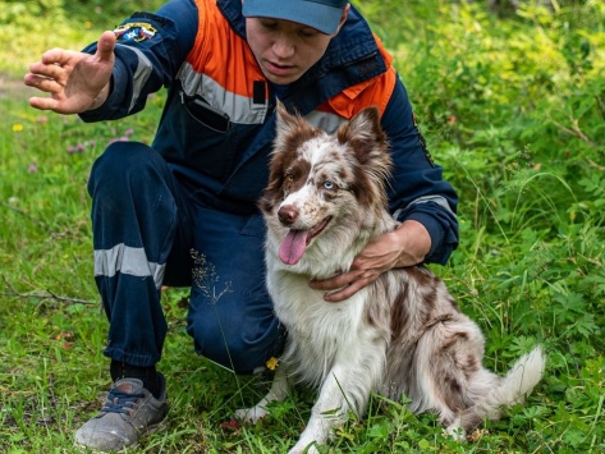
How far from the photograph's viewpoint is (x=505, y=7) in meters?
11.1

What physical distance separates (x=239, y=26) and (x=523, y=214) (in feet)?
6.81

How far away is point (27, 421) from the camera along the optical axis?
318 cm

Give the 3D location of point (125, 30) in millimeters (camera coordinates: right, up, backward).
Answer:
(-585, 653, -2928)

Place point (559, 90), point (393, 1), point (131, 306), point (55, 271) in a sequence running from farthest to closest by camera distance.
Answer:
point (393, 1), point (559, 90), point (55, 271), point (131, 306)

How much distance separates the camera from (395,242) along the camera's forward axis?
3.09 metres

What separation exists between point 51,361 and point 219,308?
2.73 feet

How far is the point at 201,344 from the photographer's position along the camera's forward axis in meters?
3.22

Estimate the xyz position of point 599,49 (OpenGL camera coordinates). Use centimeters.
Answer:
(218, 131, -646)

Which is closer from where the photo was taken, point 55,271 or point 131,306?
point 131,306

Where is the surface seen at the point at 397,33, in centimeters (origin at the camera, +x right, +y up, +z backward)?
(93, 189, -862)

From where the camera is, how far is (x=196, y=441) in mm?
3116

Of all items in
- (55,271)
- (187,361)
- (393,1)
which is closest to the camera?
(187,361)

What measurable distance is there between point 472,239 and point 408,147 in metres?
1.13

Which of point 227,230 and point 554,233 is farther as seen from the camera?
point 554,233

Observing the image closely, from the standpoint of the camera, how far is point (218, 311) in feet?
10.5

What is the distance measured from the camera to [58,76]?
2.52m

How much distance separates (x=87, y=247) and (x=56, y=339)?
897 millimetres

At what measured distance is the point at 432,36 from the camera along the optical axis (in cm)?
682

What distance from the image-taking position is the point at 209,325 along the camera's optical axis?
3.20 meters

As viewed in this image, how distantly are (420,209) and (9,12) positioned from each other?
32.0 feet

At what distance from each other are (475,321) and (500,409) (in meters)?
0.56

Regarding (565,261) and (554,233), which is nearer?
(565,261)
